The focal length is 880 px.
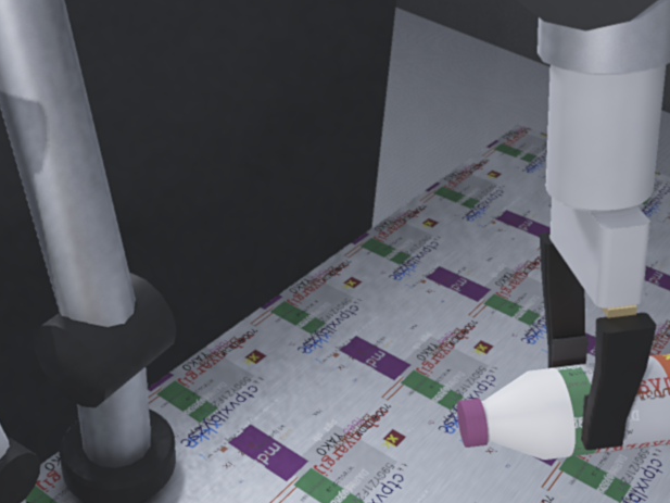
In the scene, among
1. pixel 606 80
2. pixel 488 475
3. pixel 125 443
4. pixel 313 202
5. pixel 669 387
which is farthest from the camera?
pixel 313 202

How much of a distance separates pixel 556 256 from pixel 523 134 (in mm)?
1111

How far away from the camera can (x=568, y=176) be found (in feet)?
1.551

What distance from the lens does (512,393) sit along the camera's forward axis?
22.02 inches

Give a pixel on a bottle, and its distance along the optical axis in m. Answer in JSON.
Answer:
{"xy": [557, 401], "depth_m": 0.546}

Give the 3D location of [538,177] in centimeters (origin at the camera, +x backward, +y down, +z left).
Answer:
(-150.3, -12.5, -34.2)

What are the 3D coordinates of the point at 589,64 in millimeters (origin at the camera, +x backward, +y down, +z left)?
(-431, -90, -123)

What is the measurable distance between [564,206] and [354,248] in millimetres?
781

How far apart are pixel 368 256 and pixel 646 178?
81.6 centimetres

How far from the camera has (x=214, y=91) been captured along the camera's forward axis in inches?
54.42

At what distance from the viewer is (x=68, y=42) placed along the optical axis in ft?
2.241

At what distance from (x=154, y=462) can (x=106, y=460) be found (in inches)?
1.89

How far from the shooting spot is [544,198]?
56.98 inches

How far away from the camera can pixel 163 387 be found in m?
1.028

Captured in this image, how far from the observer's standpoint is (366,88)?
176.0 cm

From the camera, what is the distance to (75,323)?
2.544 ft

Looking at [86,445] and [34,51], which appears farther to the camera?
[86,445]

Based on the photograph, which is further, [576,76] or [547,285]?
[547,285]
